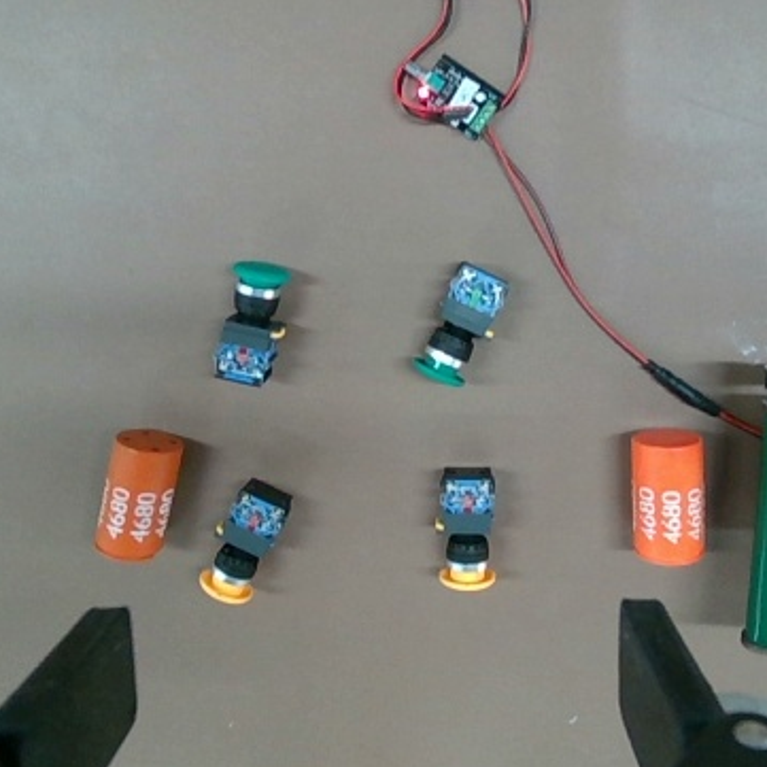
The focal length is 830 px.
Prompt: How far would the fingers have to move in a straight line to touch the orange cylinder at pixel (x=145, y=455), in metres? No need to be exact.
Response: 0.42

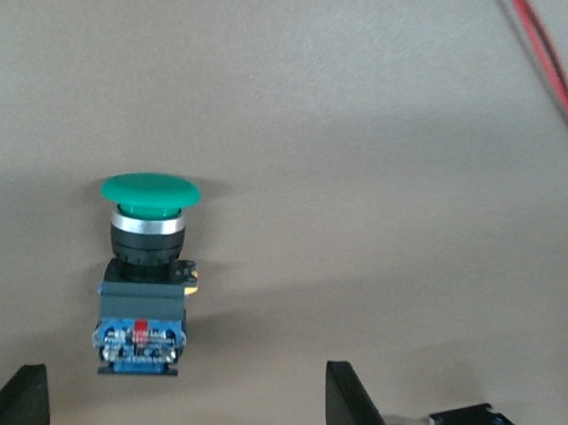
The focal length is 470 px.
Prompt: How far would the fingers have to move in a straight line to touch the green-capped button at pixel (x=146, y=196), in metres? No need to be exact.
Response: 0.07

